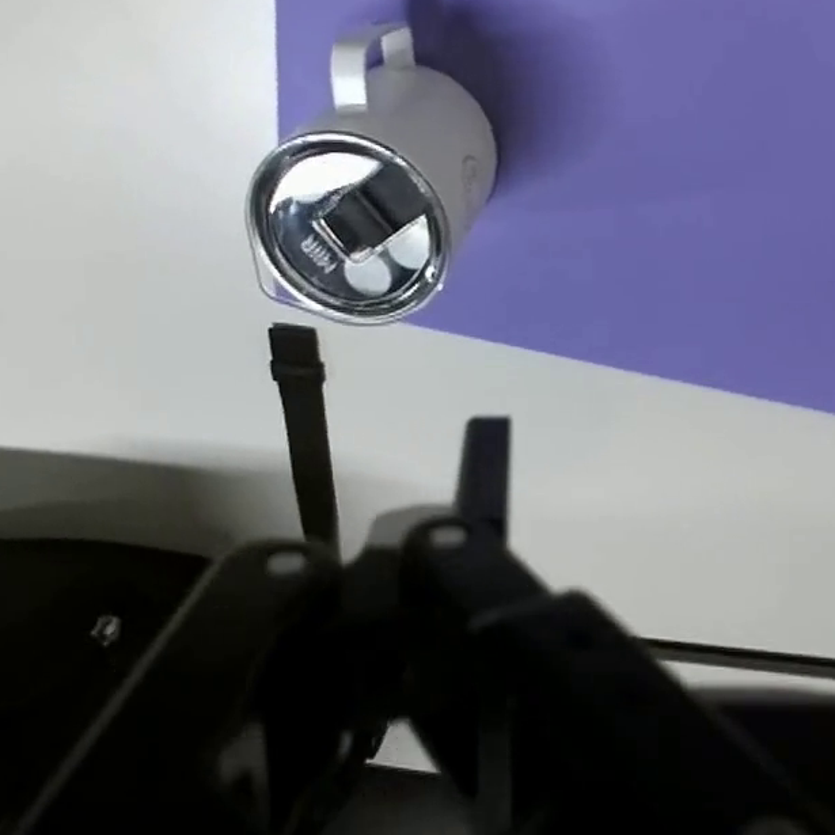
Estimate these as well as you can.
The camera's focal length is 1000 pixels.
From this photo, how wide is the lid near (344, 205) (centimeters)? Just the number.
8.0
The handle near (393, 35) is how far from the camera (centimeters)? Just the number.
43.2
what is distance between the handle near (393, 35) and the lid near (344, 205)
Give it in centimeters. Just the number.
8.4
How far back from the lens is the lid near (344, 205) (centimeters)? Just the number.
40.4
